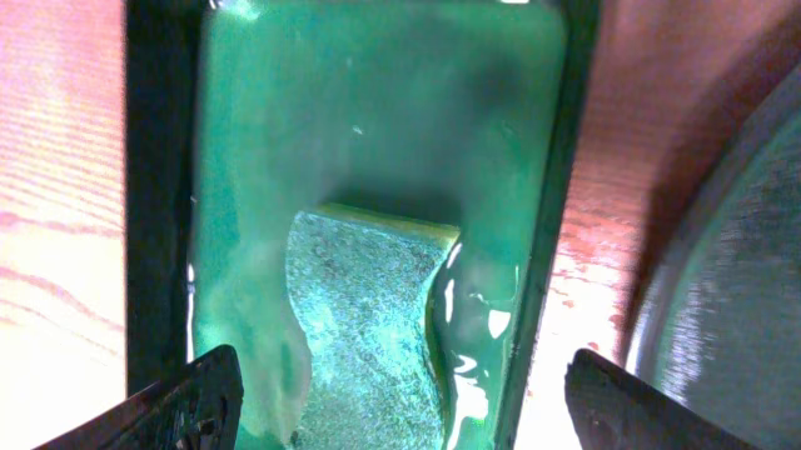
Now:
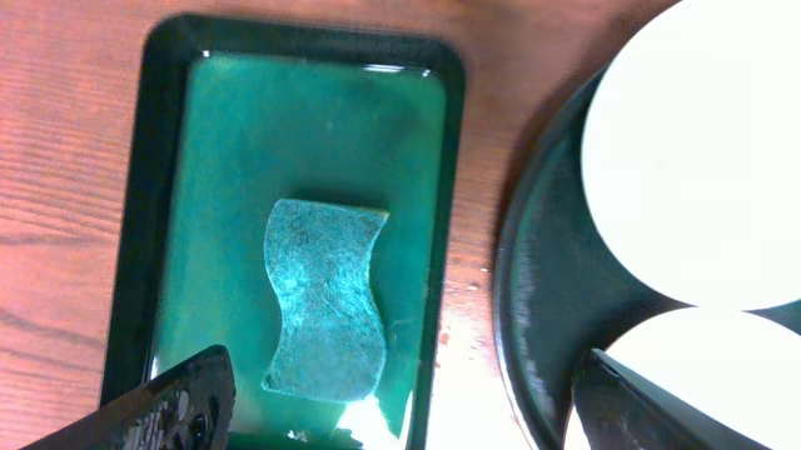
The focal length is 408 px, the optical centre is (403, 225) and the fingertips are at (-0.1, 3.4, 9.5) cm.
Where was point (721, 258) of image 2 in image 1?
out of view
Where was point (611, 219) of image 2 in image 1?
out of view
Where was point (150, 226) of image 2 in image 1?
[169, 236]
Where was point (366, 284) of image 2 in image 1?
[419, 335]
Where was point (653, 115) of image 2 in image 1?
out of view
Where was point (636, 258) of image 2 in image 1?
out of view
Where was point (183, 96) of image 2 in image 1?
[197, 61]
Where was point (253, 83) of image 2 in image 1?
[278, 34]
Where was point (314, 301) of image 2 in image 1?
[344, 358]
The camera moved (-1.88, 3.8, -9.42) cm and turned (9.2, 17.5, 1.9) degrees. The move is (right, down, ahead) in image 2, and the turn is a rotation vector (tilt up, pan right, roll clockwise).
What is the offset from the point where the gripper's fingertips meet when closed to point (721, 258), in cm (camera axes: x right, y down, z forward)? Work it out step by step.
Match in image 1: out of view, so can't triangulate
Estimated depth ≈ 25.6 cm
Right of the camera ≈ 20.2 cm
Down from the camera ≈ 2.1 cm
From the fingertips = (right, down, depth) - fingertips = (20.2, 2.1, 25.6) - (-0.1, 3.4, 9.5) = (20.3, -1.3, 16.1) cm
If I closed now, would that point be between the fingertips? no
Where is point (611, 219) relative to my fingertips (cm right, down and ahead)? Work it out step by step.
Match in image 1: out of view, so can't triangulate
Estimated depth ≈ 24.7 cm
Right of the camera = (x - centre x) * depth / focal length = (611 - 403) * 24.7 / 408 = 12.6 cm
Down from the camera = (y - centre y) * depth / focal length = (219 - 225) * 24.7 / 408 = -0.4 cm
From the fingertips = (right, down, depth) - fingertips = (12.6, -0.4, 24.7) - (-0.1, 3.4, 9.5) = (12.7, -3.8, 15.2) cm
If I closed now, would that point be between the fingertips? no
